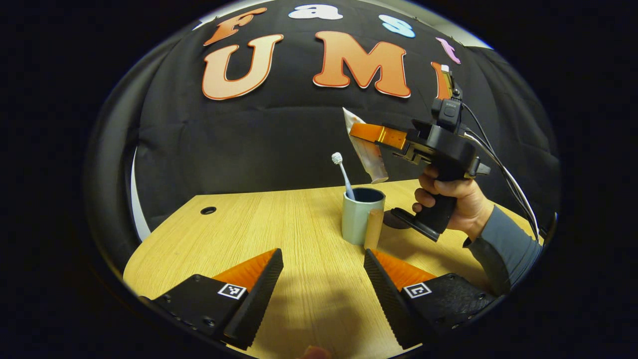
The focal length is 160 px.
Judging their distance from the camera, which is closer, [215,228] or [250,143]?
[215,228]

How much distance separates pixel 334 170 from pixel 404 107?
0.41 meters

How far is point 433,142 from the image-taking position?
0.12 metres

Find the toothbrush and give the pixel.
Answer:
[343, 175]

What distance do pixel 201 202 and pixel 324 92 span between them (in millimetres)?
627

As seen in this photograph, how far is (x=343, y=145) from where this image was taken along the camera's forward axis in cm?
54.9

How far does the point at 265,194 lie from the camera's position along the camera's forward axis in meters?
0.56

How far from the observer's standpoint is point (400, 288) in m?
0.07

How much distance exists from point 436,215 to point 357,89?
1.664 feet

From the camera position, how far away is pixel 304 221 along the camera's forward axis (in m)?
0.40

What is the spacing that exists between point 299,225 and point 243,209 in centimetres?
20.3

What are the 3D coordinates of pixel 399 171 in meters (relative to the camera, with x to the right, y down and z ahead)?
(0.359, -0.054, 0.640)

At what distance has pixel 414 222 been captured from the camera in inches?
6.95

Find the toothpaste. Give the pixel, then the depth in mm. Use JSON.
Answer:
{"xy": [368, 152], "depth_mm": 223}

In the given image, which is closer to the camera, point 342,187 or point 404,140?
point 404,140

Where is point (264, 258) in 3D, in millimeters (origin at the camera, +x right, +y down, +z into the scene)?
(-47, 76, 119)

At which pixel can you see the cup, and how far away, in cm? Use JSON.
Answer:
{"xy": [360, 215], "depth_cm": 27.2}

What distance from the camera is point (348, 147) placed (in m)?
0.55

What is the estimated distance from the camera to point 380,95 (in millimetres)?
472

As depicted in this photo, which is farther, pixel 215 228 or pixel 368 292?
pixel 215 228

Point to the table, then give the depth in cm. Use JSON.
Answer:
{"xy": [279, 219], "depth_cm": 40.6}
